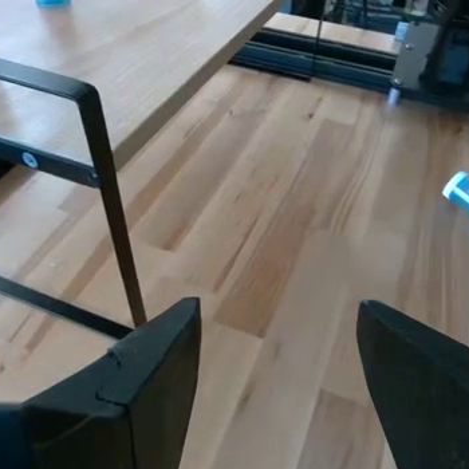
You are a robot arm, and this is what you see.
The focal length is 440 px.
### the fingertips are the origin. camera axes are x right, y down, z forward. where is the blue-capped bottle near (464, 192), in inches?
(7.0, -2.6, 10.6)

